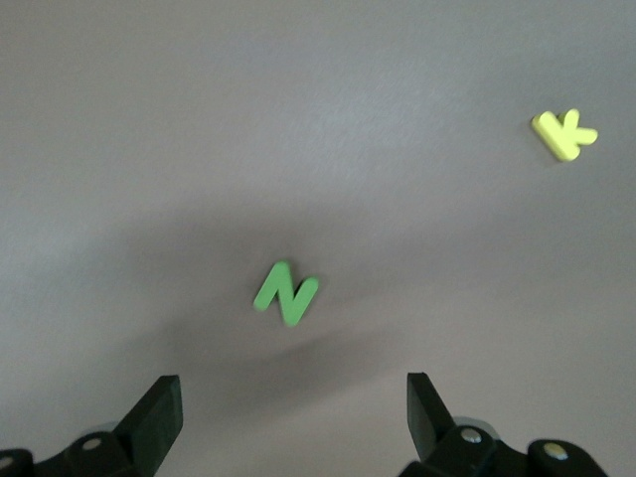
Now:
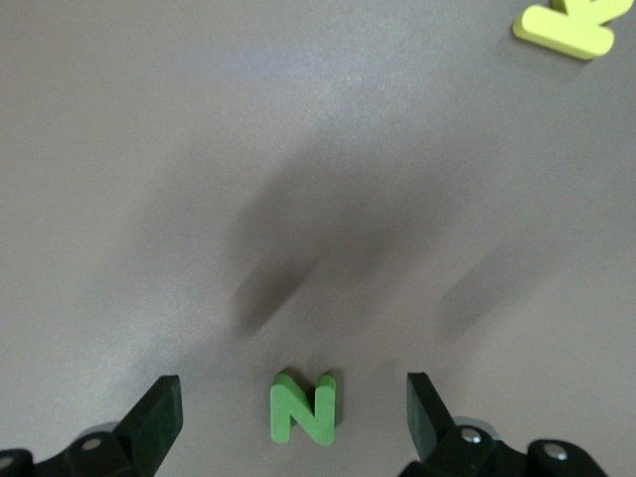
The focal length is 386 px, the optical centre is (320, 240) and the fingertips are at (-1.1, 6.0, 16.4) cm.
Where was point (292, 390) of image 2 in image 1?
[288, 272]
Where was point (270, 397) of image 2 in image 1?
[272, 269]
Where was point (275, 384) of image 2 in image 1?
[280, 261]
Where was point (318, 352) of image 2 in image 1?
[318, 255]
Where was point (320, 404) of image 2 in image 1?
[303, 292]
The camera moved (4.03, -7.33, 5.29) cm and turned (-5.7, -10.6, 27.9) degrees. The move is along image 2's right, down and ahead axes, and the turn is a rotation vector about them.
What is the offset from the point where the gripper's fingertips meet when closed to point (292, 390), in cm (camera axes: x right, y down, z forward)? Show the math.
Same point in image 1: (288, 272)
Lens distortion: small
With the camera's turn undone = (288, 272) rotated by (5.7, 10.6, -27.9) degrees = (366, 229)
Disparity in y = 229 - 390 = -161 px
Pixels from centre = 229 - 240 = -11 px
Depth = (focal length * move down - pixels from centre * move ahead) / disparity = (386 * (-7.33) - (-11) * 5.29) / (-161) = (-2829.38 - (-58.19)) / (-161) = -2771.19 / (-161) = 17.2 cm
Right of the camera = (x - centre x) * depth / focal length = (292 - 320) * 17.2 / 386 = -1.2 cm
Down from the camera = (y - centre y) * depth / focal length = (390 - 240) * 17.2 / 386 = 6.7 cm
Offset = (right, down, depth) - fingertips = (-1.2, 6.7, 17.2) - (-1.1, 6.0, 16.4) = (-0.1, 0.7, 0.8) cm
Between the fingers? maybe
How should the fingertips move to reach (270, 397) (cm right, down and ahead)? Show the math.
Same point in image 1: (272, 269)
Lens distortion: small
With the camera's turn undone = (272, 269) rotated by (5.7, 10.6, -27.9) degrees = (351, 234)
Disparity in y = 234 - 397 = -163 px
Pixels from centre = 234 - 240 = -6 px
Depth = (focal length * move down - pixels from centre * move ahead) / disparity = (386 * (-7.33) - (-6) * 5.29) / (-163) = (-2829.38 - (-31.74)) / (-163) = -2797.64 / (-163) = 17.2 cm
Right of the camera = (x - centre x) * depth / focal length = (270 - 320) * 17.2 / 386 = -2.2 cm
Down from the camera = (y - centre y) * depth / focal length = (397 - 240) * 17.2 / 386 = 7.0 cm
Offset = (right, down, depth) - fingertips = (-2.2, 7.0, 17.2) - (-1.1, 6.0, 16.4) = (-1.1, 1.0, 0.8) cm
Between the fingers? maybe
